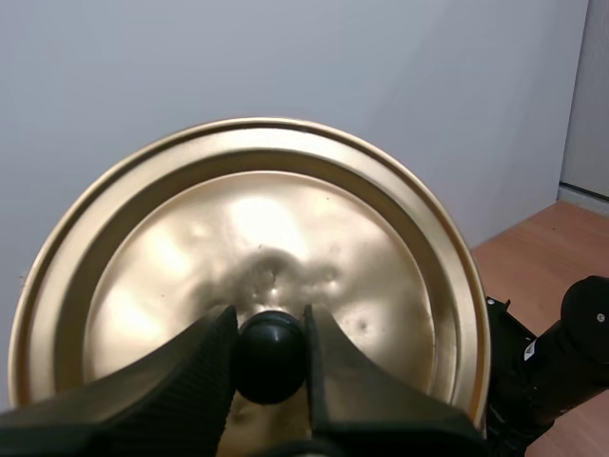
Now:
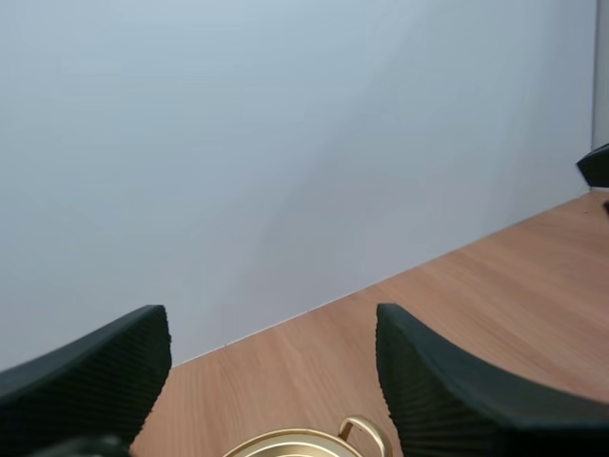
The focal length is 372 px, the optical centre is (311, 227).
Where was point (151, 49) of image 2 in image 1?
[150, 110]
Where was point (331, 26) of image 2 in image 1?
[344, 66]
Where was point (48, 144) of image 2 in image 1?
[41, 221]
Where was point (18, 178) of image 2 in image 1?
[12, 258]
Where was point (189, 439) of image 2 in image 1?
out of view
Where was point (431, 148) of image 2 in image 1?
[434, 176]
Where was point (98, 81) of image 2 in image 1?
[92, 150]
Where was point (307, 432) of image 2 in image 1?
out of view
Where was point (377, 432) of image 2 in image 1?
out of view
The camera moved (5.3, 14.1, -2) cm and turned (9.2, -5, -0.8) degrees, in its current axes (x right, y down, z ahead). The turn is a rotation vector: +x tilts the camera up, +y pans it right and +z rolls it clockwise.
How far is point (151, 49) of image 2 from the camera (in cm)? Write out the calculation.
Match in image 1: (150, 110)
Lens distortion: small
Corrected for the turn = (150, 110) rotated by (-9.2, 5, 0.8) degrees = (193, 174)
Parallax in y = 174 - 49 = 125 px
Pixels from centre = 174 - 227 = -53 px
Depth = (focal length * move down - pixels from centre * move ahead) / parallax = (372 * 14.1 - (-53) * (-2)) / 125 = (5245.2 - 106) / 125 = 5139.2 / 125 = 41.1 cm
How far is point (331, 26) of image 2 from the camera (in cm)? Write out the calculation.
Match in image 1: (344, 66)
Lens distortion: small
Corrected for the turn = (344, 66) rotated by (-9.2, 5, 0.8) degrees = (376, 132)
Parallax in y = 132 - 26 = 106 px
Pixels from centre = 132 - 227 = -95 px
Depth = (focal length * move down - pixels from centre * move ahead) / parallax = (372 * 14.1 - (-95) * (-2)) / 106 = (5245.2 - 190) / 106 = 5055.2 / 106 = 47.7 cm
